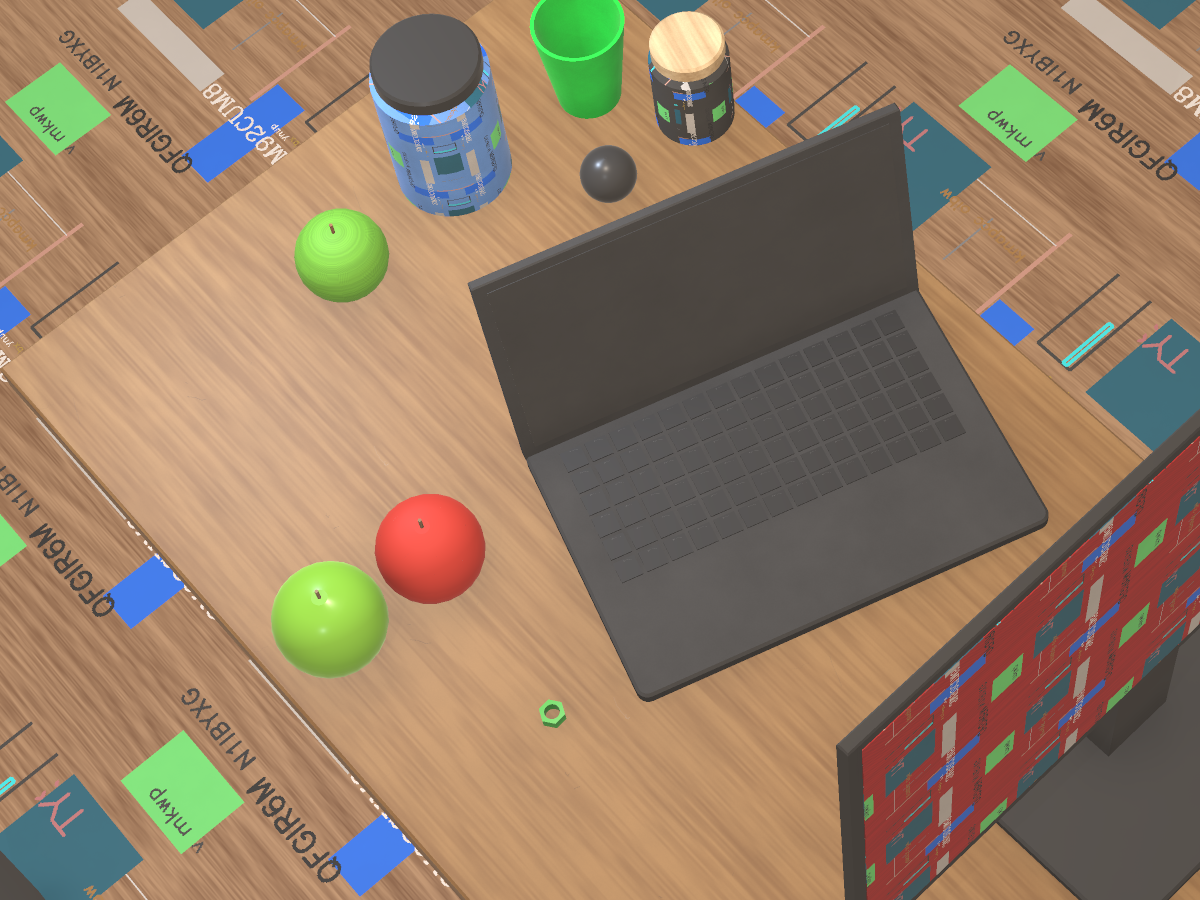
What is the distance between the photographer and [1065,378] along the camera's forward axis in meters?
2.703

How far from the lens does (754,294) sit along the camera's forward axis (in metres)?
1.793

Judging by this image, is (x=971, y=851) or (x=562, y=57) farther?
(x=562, y=57)

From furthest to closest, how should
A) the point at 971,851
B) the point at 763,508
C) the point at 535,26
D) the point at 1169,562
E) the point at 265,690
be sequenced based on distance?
the point at 265,690 > the point at 535,26 > the point at 763,508 > the point at 971,851 > the point at 1169,562

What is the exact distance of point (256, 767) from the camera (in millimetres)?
2593

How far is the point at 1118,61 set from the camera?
2.879 m

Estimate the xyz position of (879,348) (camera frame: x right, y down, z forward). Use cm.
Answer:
(19.9, -7.2, 184.0)

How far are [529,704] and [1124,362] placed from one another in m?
1.152

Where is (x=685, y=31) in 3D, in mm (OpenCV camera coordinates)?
(62, -305, 1881)

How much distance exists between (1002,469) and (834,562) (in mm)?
135

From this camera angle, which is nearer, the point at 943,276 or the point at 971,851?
the point at 971,851

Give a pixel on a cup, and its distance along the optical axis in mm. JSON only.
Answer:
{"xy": [581, 52], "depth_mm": 1978}

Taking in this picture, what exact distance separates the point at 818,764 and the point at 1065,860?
6.80 inches

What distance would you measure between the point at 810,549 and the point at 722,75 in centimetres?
36.4

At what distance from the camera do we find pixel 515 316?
171.4 cm

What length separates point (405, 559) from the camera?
1.744 meters

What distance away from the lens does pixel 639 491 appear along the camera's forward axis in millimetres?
1807

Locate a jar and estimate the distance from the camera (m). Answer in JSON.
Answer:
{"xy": [691, 78], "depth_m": 1.873}

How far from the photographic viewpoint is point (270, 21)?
9.926 ft
